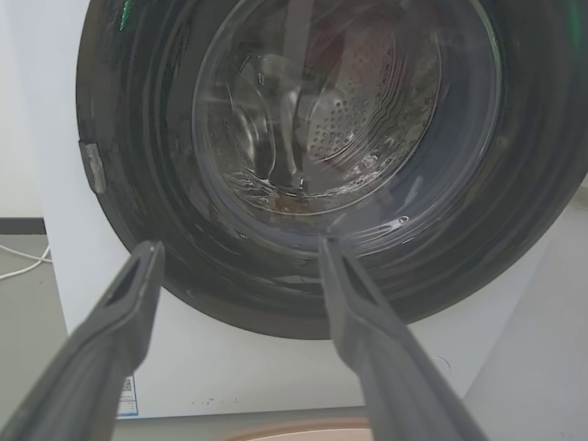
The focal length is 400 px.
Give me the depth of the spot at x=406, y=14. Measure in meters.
0.405 m

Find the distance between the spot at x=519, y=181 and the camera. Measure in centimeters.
43.9 cm

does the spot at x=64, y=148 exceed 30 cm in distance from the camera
yes

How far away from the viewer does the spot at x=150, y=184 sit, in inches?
15.0 in

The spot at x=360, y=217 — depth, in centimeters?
52.0 cm

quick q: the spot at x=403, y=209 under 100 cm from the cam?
yes

